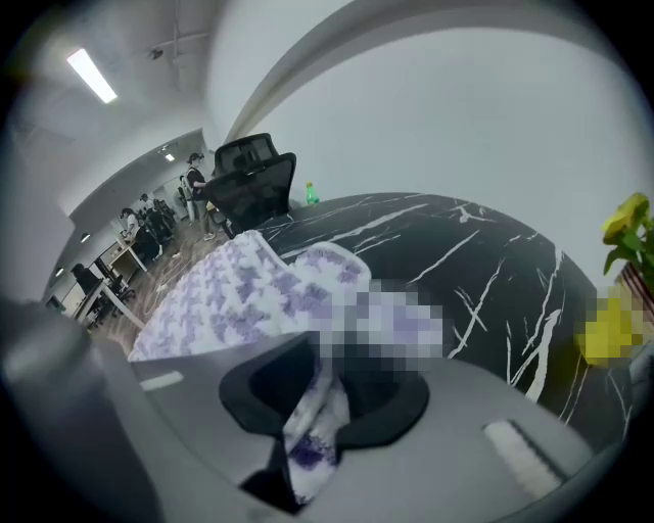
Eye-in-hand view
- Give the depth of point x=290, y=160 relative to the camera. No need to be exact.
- 30 in.
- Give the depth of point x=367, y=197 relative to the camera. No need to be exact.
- 16 in.
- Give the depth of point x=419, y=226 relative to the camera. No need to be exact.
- 10 in.
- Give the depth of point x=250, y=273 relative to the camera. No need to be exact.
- 8 in.
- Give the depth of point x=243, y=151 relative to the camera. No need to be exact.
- 23 in.
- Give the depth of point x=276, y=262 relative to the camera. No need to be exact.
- 9 in.
